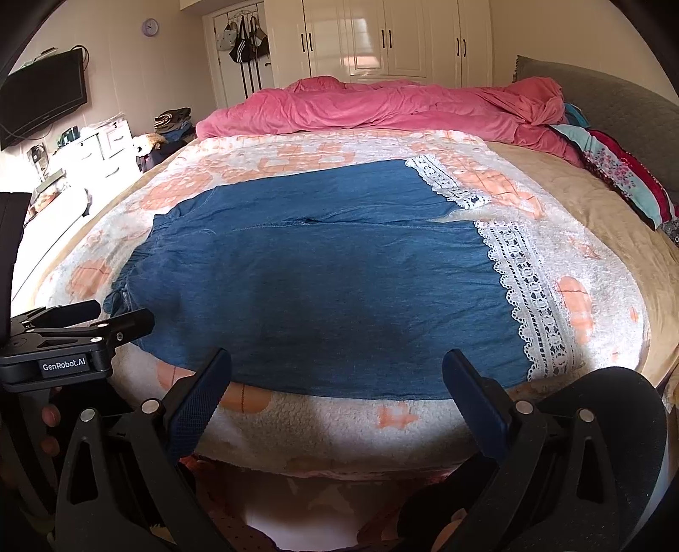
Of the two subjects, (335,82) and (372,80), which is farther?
(372,80)

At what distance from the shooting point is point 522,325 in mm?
179

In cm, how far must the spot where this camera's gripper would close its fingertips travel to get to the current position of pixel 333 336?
7.1

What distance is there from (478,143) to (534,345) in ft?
2.27

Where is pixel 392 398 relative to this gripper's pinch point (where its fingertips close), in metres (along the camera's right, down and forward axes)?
(0.038, 0.049, 0.040)

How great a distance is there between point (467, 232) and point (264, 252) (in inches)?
9.10

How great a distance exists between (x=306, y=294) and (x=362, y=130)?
2.334 feet

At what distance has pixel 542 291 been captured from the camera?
19.1 centimetres

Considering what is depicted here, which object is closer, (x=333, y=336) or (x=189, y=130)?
(x=333, y=336)

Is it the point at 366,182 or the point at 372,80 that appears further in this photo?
the point at 372,80

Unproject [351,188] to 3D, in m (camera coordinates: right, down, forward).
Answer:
(0.020, -0.140, 0.384)

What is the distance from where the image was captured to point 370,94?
0.76 m

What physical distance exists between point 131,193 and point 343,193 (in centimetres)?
65.3

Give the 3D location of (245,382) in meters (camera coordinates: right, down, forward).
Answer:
(-0.073, 0.081, 0.185)

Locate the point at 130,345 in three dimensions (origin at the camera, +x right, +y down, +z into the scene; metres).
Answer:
(-0.226, 0.072, 0.210)

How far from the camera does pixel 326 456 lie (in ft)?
0.60

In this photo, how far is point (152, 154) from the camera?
129.4 centimetres

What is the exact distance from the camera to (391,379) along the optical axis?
0.17 meters

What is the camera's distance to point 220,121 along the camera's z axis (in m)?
0.81

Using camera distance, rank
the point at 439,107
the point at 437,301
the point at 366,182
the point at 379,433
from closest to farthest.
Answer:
the point at 379,433 → the point at 437,301 → the point at 366,182 → the point at 439,107

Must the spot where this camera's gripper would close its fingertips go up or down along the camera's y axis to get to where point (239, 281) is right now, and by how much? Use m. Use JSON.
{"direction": "up", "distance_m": 0.034}

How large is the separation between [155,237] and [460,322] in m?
0.40

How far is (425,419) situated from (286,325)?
0.13 metres

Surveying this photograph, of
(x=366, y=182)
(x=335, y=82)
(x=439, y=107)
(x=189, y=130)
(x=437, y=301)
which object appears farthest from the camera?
(x=189, y=130)

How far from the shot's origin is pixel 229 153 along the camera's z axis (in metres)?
0.66

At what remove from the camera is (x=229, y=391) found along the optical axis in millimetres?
187

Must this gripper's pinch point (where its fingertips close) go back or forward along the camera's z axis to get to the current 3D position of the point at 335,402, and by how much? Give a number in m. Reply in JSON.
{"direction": "forward", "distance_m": 0.045}
